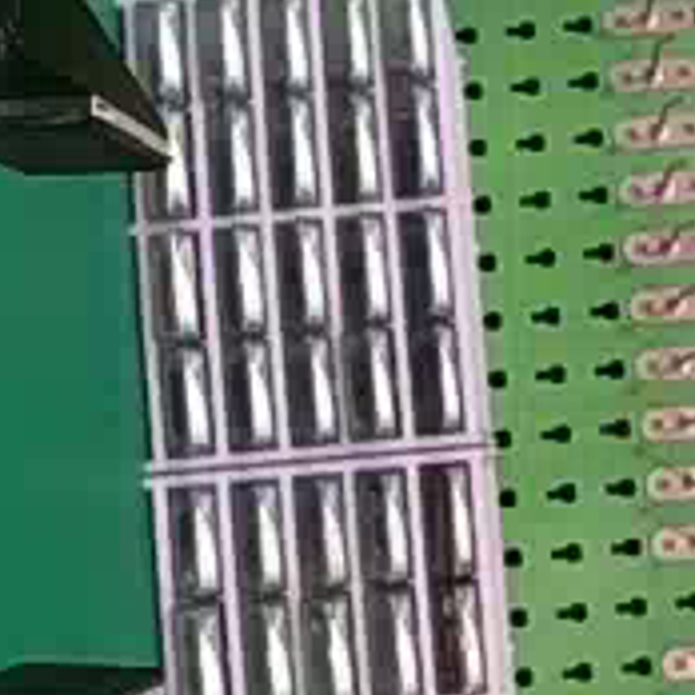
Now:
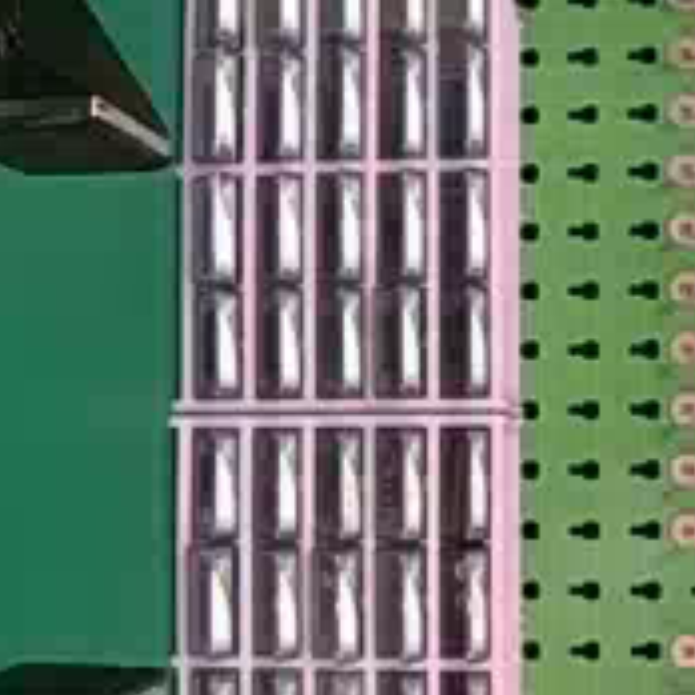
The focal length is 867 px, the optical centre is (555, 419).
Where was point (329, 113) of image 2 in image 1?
[282, 162]
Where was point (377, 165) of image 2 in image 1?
[334, 211]
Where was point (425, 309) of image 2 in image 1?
[394, 350]
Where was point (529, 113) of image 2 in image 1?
[477, 146]
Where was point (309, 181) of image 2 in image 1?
[267, 231]
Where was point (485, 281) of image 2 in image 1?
[451, 318]
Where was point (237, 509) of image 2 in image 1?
[220, 565]
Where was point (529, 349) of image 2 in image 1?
[497, 379]
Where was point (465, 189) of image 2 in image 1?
[424, 228]
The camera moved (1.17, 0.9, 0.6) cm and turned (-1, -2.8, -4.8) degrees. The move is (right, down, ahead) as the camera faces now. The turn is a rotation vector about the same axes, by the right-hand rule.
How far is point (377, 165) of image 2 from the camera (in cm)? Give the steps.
Same point in image 1: (334, 211)
Lens distortion: small
Without the rotation = (334, 211) rotated by (1, 2.8, 4.8) degrees = (396, 181)
Disparity in x = 396 - 377 = 19 px
Pixels from centre = 396 - 555 = -159 px
Depth = (focal length * move right - pixels from centre * move ahead) / disparity = (867 * 1.17 - (-159) * 0.6) / 19 = (1014.39 - (-95.4)) / 19 = 1109.79 / 19 = 58.4 cm
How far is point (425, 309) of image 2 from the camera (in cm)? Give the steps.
Same point in image 1: (394, 350)
Lens distortion: small
Without the rotation = (394, 350) rotated by (1, 2.8, 4.8) degrees = (444, 324)
Disparity in x = 444 - 425 = 19 px
Pixels from centre = 444 - 555 = -111 px
Depth = (focal length * move right - pixels from centre * move ahead) / disparity = (867 * 1.17 - (-111) * 0.6) / 19 = (1014.39 - (-66.6)) / 19 = 1080.99 / 19 = 56.9 cm
